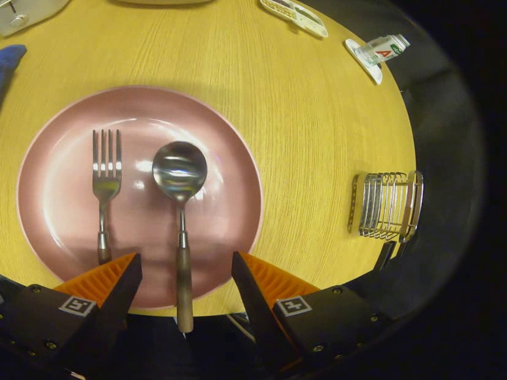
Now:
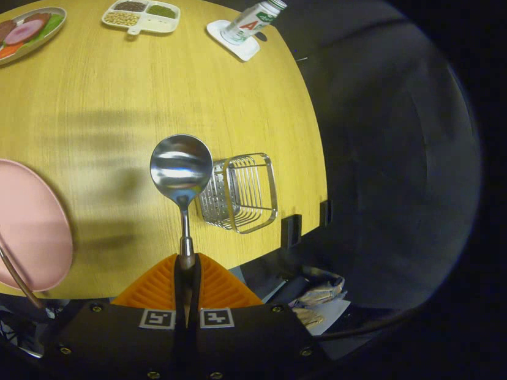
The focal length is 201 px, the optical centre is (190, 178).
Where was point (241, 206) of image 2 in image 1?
[379, 222]
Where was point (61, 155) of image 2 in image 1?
[247, 122]
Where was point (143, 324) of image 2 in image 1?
on the gripper
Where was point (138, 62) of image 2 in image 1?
[309, 54]
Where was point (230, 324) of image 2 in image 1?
on the gripper
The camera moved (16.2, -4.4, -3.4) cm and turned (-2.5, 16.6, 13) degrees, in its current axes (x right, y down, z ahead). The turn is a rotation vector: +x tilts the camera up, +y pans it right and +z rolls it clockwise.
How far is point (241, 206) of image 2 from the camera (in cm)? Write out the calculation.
Match in image 1: (379, 222)
Lens distortion: too large to triangulate
Depth ≈ 33.4 cm
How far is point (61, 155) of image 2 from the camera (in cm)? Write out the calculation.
Match in image 1: (247, 122)
Lens distortion: too large to triangulate
Depth ≈ 23.4 cm
